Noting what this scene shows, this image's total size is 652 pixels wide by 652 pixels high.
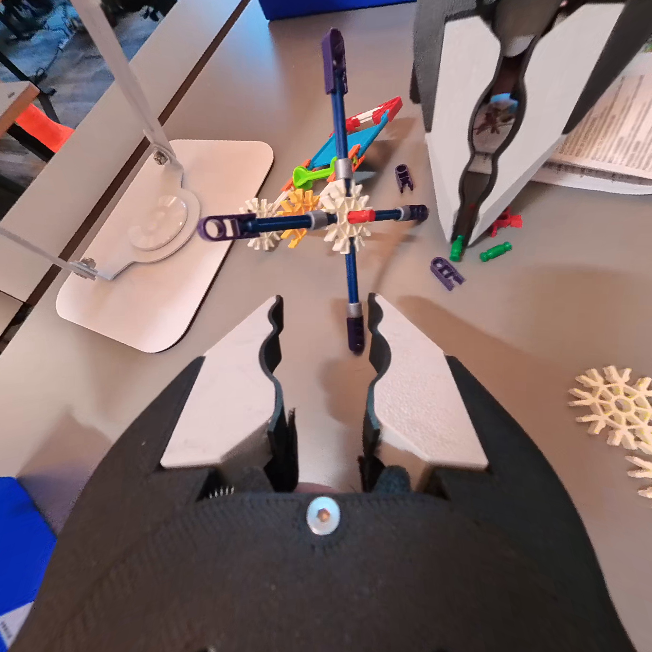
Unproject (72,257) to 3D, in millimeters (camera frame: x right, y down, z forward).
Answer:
(-271, -73, 292)

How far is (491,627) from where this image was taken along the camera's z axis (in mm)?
38

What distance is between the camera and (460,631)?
0.123 ft

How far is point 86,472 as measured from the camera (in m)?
0.198

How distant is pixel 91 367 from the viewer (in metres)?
0.231

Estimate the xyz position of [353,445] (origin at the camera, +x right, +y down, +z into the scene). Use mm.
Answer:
(16, 70, 160)

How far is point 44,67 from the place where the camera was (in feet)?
9.863

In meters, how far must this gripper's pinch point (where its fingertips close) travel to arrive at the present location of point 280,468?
0.104

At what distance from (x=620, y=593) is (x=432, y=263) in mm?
175

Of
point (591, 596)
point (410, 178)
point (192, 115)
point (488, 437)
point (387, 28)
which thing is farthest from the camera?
point (192, 115)

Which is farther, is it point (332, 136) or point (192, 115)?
point (192, 115)

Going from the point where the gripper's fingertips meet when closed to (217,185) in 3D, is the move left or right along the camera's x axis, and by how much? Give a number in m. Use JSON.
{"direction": "left", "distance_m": 0.106}

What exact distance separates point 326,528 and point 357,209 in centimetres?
14.6

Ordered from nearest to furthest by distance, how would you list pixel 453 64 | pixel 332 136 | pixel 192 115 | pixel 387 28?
pixel 453 64
pixel 332 136
pixel 387 28
pixel 192 115

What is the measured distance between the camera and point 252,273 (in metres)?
0.223

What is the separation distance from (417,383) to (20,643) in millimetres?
88

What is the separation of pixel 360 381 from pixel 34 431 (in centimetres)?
26.9

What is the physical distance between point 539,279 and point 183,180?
32.6 centimetres

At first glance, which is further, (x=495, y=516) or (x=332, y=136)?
(x=332, y=136)

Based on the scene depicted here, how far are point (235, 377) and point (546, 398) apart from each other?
157mm

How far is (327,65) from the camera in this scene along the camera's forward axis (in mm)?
128

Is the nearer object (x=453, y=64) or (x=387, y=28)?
(x=453, y=64)

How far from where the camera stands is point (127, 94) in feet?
0.723

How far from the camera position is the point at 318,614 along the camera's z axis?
3.9 centimetres

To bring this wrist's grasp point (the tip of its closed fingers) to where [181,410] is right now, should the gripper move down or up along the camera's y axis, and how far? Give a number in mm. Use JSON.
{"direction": "down", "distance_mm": 38}

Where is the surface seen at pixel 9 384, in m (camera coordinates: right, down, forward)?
(-0.288, 0.054, 0.249)

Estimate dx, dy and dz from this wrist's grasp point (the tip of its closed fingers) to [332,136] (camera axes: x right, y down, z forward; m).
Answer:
(0.005, -0.153, 0.092)
